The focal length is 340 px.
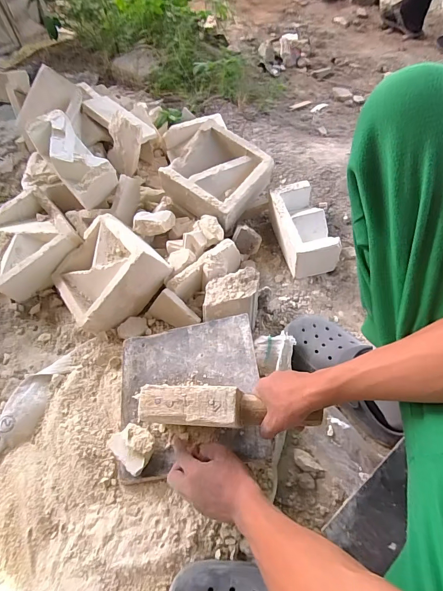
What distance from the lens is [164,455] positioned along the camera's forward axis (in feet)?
1.774

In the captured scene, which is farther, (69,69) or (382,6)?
(382,6)

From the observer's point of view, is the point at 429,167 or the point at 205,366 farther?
the point at 205,366

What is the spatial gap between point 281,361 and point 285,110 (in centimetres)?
126.0

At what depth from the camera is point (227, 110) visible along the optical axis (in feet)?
3.667

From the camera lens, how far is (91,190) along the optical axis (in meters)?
0.768

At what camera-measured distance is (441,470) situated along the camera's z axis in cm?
30.1

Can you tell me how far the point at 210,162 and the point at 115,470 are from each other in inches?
26.70

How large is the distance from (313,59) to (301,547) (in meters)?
2.081

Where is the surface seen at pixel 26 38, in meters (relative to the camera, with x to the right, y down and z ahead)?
(-0.866, -1.142, 1.513)

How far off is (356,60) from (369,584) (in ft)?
6.984

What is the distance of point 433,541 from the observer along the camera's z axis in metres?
0.274

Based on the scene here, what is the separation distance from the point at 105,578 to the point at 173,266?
518 millimetres

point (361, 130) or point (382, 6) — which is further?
point (382, 6)

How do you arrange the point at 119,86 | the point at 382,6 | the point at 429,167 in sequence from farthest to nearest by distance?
the point at 382,6
the point at 119,86
the point at 429,167

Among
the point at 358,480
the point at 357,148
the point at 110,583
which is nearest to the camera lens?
the point at 357,148

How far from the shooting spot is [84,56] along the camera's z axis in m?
1.386

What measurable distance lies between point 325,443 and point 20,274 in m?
0.687

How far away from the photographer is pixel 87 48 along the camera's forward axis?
1396 millimetres

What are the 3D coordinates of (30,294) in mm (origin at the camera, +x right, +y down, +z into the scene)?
(-434, -2, 786)

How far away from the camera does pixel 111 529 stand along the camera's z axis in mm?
503

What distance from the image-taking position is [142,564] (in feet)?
1.560

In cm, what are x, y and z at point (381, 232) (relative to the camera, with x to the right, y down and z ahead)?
(17.7, -7.0, 37.3)
